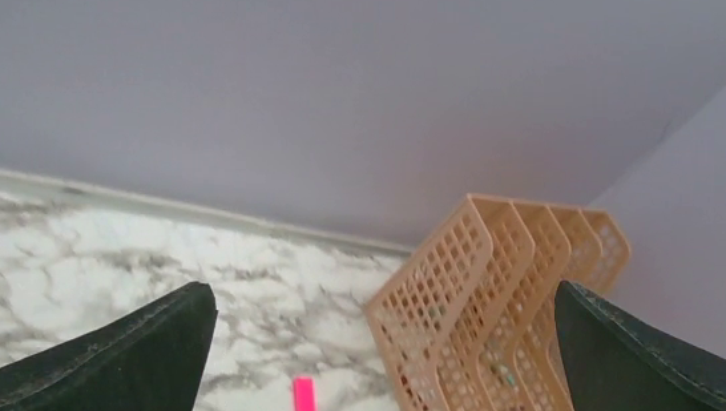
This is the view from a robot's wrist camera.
[INFO] depth to point column 91, row 250: 73.8 cm
[INFO] point column 668, row 322 z-depth: 89.2 cm
[INFO] point column 636, row 395 range from camera: 9.3 cm
[INFO] nearer the camera, point column 443, row 168 or point column 1, row 285: Point column 1, row 285
[INFO] distance from point column 543, row 326 to point column 443, row 168: 31.7 cm
[INFO] d(point column 297, row 220, point column 91, row 250): 30.5 cm
[INFO] point column 543, row 326 camera range: 94.2 cm
[INFO] point-to-point distance point column 1, row 285–point column 668, row 322: 92.7 cm
